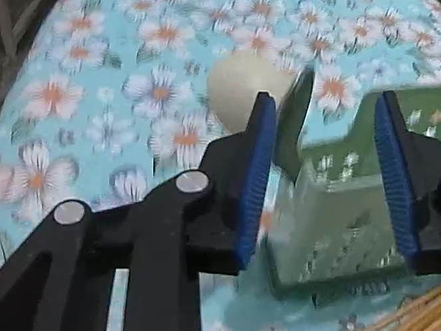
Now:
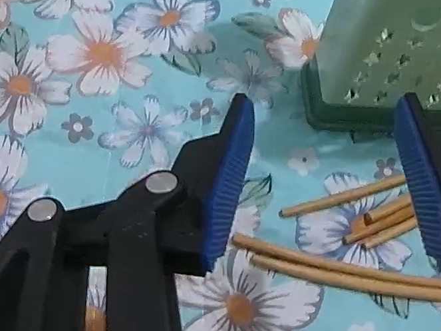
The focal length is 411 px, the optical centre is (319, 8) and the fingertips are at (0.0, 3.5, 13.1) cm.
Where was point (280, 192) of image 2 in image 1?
out of view
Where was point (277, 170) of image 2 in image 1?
out of view
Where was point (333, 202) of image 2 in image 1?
out of view
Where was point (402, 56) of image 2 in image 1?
[344, 247]
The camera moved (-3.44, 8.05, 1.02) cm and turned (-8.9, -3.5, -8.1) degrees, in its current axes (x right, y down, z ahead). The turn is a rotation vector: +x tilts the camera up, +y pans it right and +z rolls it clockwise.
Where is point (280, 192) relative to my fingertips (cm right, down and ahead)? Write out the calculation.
In image 1: out of view, so can't triangulate
Depth by eye ≈ 20.0 cm
Right of the camera ≈ -2.1 cm
Down from the camera ≈ 9.6 cm
Offset = (right, down, depth) − fingertips = (-2.1, 9.6, 20.0) − (0.0, 3.5, 13.1) = (-2.1, 6.1, 6.9) cm
Would the fingertips close on that exact spot? no
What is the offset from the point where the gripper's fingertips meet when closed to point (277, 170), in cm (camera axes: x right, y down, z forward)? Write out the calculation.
In image 1: out of view, so can't triangulate
Depth by eye ≈ 21.0 cm
Right of the camera ≈ -2.3 cm
Down from the camera ≈ 8.8 cm
Offset = (right, down, depth) − fingertips = (-2.3, 8.8, 21.0) − (0.0, 3.5, 13.1) = (-2.3, 5.3, 7.9) cm
Would the fingertips close on that exact spot? no
